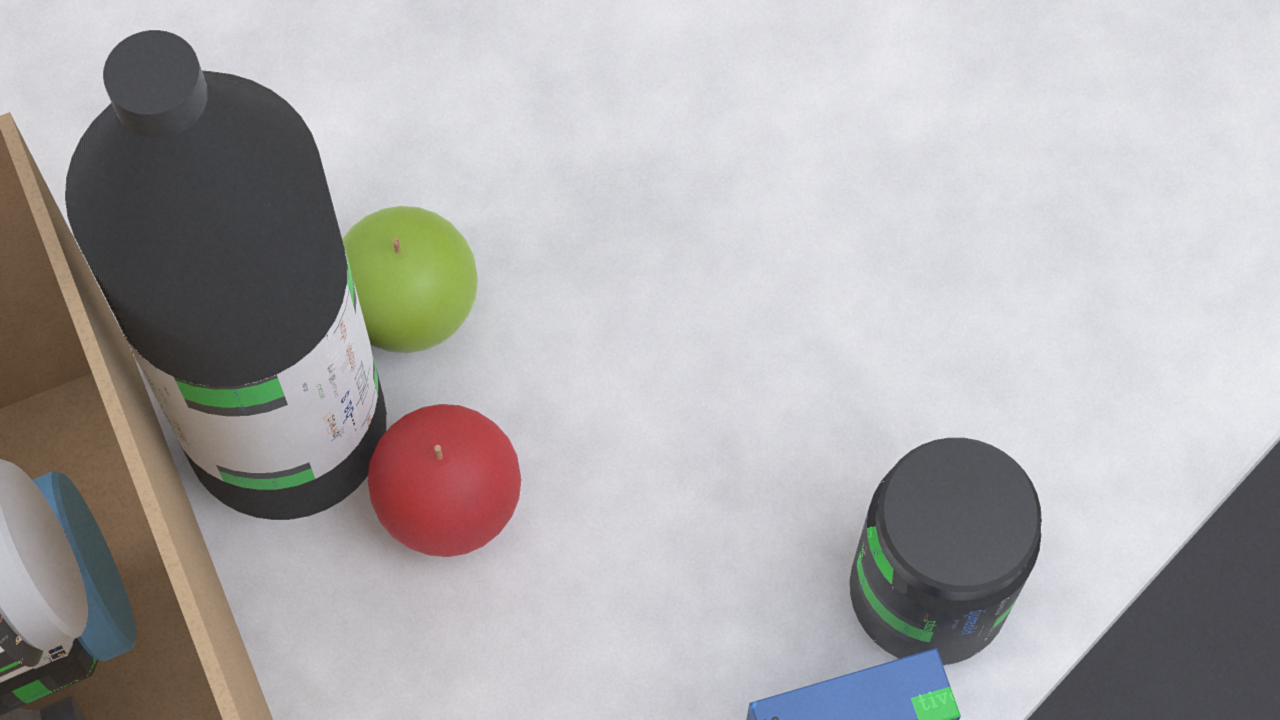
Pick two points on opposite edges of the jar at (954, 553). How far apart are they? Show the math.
Physical span ~ 6.6 cm
Opposite edges: (863, 527), (1028, 575)
Span in pixels = sqrt((1028 - 863)**2 + (575 - 527)**2) = 172 px
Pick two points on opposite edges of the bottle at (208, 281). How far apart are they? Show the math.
Physical span ~ 8.6 cm
Opposite edges: (120, 326), (336, 217)
Span in pixels = sqrt((336 - 120)**2 + (326 - 217)**2) = 242 px
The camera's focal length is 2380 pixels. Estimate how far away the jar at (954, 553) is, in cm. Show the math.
Distance from the camera = focal length * physical span / span in pixels = 2380 * 6.6 / 172 = 91.3 cm
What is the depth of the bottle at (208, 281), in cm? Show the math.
Distance from the camera = focal length * physical span / span in pixels = 2380 * 8.6 / 242 = 84.6 cm
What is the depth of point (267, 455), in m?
0.940
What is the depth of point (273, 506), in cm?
99.7
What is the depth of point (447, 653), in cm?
99.2
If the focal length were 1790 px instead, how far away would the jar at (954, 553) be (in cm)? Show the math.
Distance from the camera = focal length * physical span / span in pixels = 1790 * 6.6 / 172 = 68.7 cm
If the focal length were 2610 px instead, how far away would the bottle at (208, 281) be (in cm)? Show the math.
Distance from the camera = focal length * physical span / span in pixels = 2610 * 8.6 / 242 = 92.8 cm
